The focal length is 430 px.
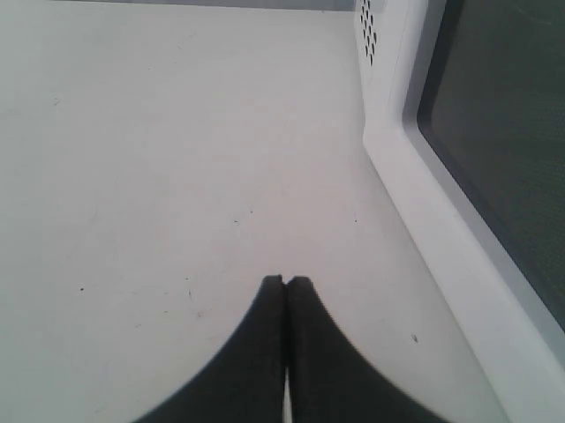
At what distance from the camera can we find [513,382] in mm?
211

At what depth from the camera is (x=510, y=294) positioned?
0.206m

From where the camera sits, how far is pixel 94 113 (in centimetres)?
42.5

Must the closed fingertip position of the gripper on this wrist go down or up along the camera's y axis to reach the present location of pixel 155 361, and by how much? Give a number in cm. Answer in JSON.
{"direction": "down", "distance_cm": 5.9}

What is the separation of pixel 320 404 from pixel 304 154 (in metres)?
0.332

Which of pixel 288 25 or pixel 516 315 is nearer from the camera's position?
pixel 516 315

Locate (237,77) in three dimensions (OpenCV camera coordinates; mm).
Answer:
(-50, -130, 494)

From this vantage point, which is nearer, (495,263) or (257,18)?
(495,263)

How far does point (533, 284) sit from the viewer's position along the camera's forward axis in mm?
206

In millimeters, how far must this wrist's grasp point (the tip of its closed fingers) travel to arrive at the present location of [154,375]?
144

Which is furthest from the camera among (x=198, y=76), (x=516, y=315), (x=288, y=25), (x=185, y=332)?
(x=288, y=25)

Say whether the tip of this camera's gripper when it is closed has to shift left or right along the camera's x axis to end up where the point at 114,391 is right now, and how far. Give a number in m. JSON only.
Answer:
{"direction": "left", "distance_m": 0.086}

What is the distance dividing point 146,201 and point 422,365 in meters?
0.221

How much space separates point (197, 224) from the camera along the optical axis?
0.316 metres

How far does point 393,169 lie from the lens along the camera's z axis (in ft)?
1.052

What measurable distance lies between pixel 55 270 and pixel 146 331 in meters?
0.079

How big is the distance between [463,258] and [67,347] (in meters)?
0.221

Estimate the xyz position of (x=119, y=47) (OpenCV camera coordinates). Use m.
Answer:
(-0.200, -0.179, 0.541)

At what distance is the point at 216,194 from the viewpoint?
1.125 feet

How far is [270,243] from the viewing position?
30.5cm

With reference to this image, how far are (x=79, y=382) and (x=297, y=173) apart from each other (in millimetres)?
216

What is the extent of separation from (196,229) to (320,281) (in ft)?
0.317

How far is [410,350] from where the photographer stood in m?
0.247

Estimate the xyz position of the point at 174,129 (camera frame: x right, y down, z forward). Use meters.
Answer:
(-0.101, -0.058, 0.409)

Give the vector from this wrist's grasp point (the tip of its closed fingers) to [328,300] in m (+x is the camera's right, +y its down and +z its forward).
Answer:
(0.028, 0.036, 0.152)

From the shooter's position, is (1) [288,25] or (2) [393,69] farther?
(1) [288,25]

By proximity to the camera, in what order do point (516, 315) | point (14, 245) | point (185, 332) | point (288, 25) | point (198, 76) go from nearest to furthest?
point (516, 315) → point (185, 332) → point (14, 245) → point (198, 76) → point (288, 25)
